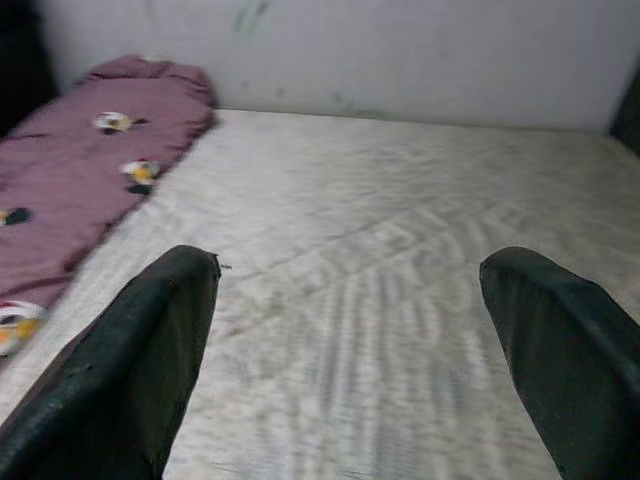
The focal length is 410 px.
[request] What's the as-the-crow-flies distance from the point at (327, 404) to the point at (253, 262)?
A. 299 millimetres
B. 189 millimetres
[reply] A.
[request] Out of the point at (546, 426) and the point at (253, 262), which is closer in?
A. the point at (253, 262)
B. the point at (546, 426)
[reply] B.
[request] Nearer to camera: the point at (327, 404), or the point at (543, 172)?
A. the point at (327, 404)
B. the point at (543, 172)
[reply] A.
